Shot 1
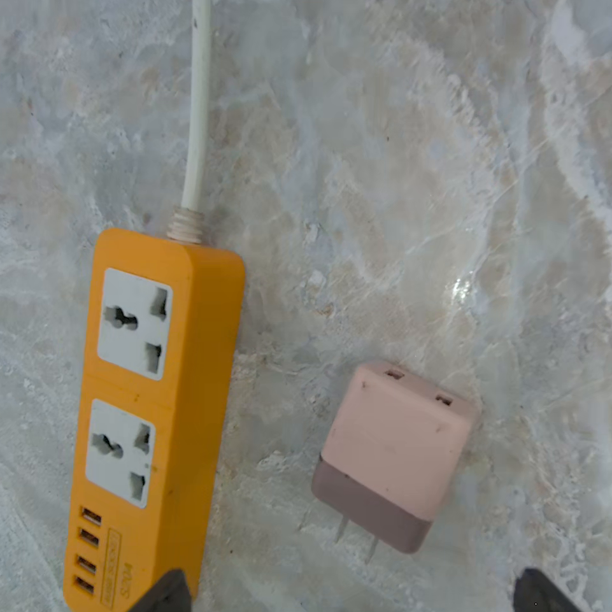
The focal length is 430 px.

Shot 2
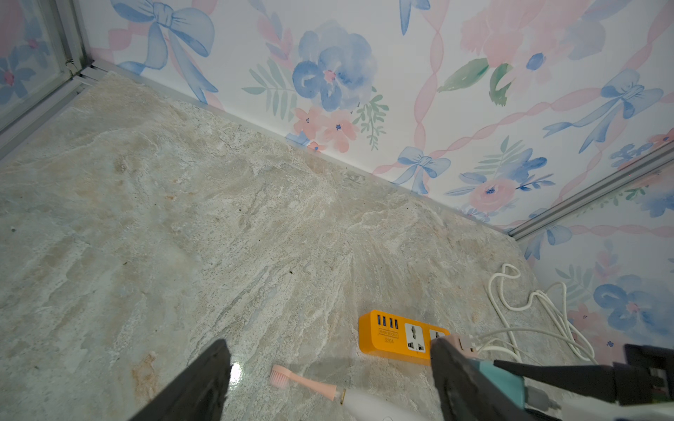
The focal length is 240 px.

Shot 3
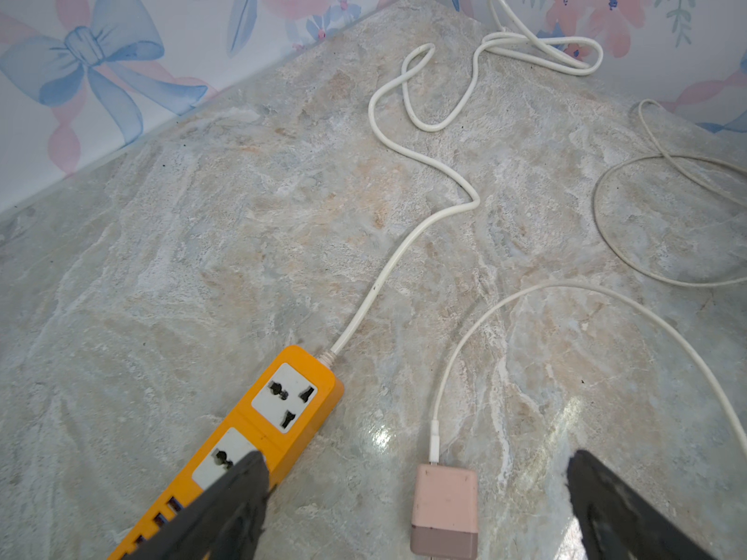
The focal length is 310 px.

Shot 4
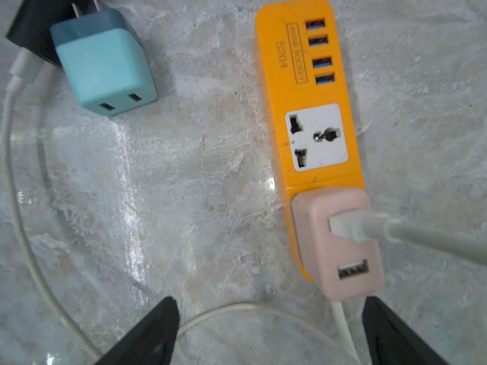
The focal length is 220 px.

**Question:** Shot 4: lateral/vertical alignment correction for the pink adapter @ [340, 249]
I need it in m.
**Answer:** right 0.026; up 0.029

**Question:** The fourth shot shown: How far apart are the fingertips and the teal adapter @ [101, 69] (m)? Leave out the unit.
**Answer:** 0.153

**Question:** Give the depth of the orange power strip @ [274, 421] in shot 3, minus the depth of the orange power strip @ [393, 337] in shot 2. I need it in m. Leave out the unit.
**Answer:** -0.120

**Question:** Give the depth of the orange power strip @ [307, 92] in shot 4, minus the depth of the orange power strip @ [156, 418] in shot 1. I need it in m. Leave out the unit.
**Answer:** -0.031

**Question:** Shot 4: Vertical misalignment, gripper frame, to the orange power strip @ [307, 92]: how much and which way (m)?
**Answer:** up 0.076

